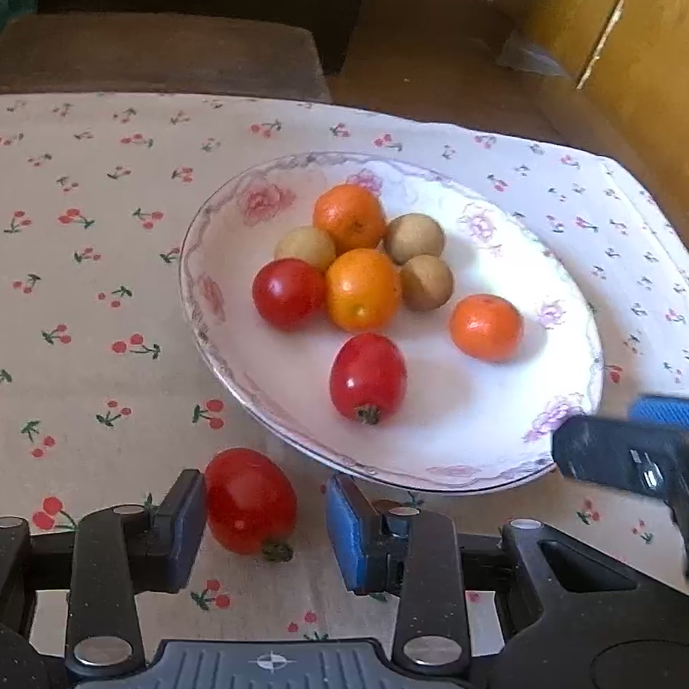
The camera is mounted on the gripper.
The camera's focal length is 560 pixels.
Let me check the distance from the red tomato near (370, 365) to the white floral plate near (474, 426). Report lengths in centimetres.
I get 5.7 cm.
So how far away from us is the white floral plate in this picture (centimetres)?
Somewhere near 21.6 cm.
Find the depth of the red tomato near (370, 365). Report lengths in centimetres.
Depth: 19.7 cm.
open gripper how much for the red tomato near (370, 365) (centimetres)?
Approximately 2.8 cm.
